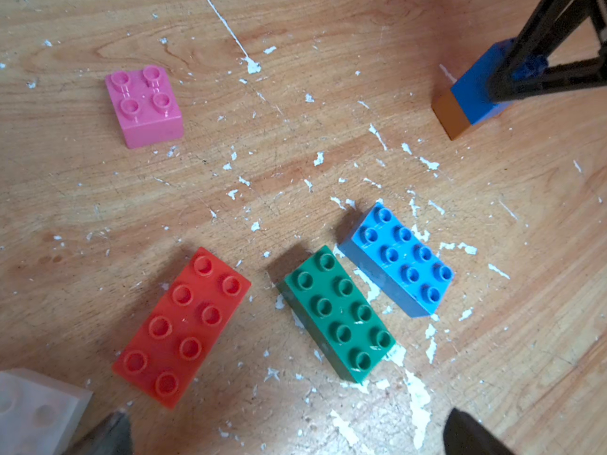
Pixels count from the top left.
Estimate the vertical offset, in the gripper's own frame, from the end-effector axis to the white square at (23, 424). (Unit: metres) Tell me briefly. Shift 0.024 m down.
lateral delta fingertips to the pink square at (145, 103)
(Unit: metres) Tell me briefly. Something like 0.074 m left.
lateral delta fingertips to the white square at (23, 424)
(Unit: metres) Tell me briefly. Something like 0.100 m left.
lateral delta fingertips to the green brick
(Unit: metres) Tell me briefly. Something like 0.023 m right.
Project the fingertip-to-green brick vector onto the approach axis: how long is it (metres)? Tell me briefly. Approximately 0.074 m.
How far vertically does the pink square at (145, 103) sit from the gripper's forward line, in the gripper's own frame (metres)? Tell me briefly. 0.076 m up.
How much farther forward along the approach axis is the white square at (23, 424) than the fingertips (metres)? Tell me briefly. About 0.018 m along the axis.
